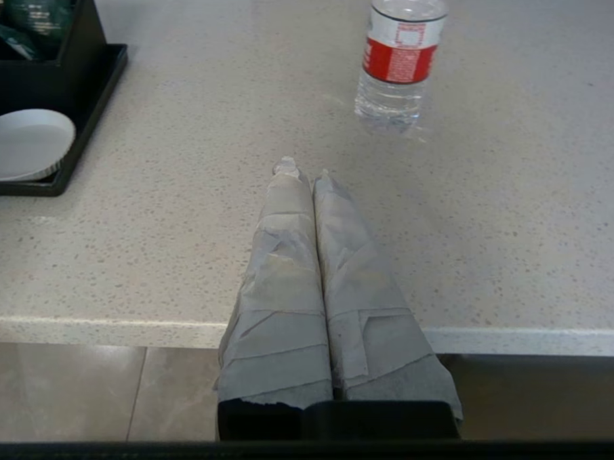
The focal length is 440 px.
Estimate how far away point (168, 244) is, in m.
0.35
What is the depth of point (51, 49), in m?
0.47
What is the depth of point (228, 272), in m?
0.34
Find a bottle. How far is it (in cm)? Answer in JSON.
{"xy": [408, 3], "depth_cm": 36.1}
